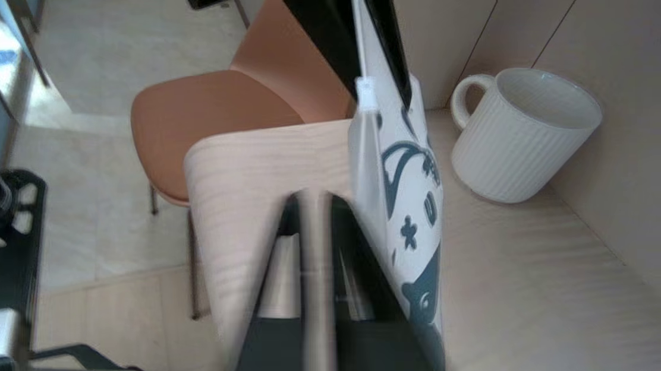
the ribbed white mug at pixel (511, 120) grasp width: 12 centimeters
